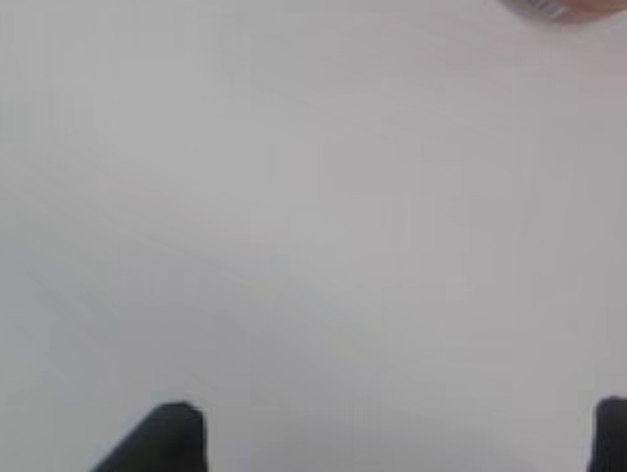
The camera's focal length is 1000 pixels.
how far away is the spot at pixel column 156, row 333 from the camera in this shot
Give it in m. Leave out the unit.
0.286
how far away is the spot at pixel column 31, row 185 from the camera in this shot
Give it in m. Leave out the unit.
0.282
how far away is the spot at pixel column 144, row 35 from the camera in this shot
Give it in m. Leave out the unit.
0.286
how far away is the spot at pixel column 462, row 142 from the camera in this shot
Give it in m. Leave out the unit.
0.297
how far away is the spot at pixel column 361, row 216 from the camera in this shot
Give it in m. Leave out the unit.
0.293
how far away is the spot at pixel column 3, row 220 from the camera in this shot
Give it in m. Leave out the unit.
0.281
